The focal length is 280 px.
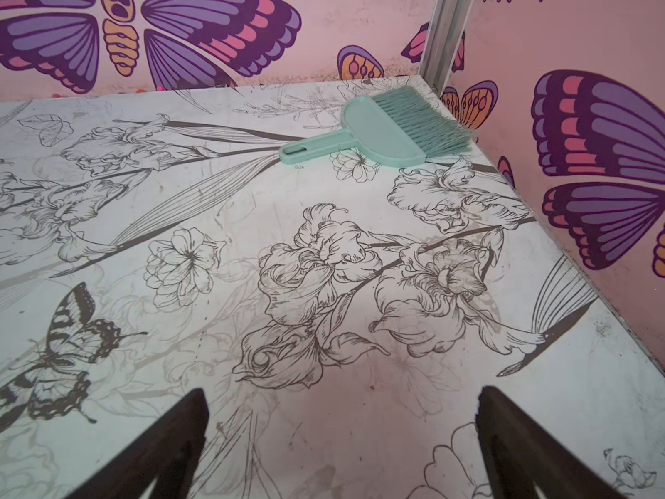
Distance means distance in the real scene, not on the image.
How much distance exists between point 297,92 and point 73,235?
0.881ft

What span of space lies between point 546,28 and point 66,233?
465 mm

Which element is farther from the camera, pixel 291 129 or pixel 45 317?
pixel 291 129

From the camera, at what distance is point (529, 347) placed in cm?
18.1

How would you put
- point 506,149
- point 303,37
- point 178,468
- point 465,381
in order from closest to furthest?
point 178,468, point 465,381, point 506,149, point 303,37

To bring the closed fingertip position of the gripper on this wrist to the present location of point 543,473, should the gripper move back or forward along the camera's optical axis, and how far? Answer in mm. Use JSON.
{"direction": "back", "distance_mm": 30}

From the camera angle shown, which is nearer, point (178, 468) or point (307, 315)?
point (178, 468)

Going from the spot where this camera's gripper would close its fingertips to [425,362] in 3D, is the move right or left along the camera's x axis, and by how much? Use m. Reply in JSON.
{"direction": "right", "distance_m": 0.054}

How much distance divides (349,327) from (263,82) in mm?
356

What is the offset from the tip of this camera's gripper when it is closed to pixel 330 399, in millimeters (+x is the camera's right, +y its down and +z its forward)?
(-5, 31, 65)

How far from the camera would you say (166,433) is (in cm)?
7.7

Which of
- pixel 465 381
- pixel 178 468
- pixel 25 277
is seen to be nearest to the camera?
pixel 178 468

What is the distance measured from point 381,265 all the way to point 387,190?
0.263ft

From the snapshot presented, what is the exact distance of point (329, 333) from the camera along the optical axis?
0.599ft

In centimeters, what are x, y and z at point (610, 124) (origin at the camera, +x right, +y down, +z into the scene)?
(23.7, -9.9, 22.8)

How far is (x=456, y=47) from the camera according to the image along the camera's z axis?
37.7cm

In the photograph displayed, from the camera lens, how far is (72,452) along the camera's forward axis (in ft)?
0.48

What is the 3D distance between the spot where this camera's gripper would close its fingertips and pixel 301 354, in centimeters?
8.3

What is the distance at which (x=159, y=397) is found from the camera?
16.0 cm

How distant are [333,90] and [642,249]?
34.4 centimetres

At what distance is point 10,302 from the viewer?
0.620ft

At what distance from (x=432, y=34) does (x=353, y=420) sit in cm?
45.5

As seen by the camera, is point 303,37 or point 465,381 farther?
point 303,37

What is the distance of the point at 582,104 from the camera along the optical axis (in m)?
0.25

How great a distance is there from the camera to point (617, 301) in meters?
0.24

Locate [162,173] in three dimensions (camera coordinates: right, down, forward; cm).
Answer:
(-15.5, -6.5, 26.2)

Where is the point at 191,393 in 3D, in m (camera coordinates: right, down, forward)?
(-0.045, 0.043, 0.092)
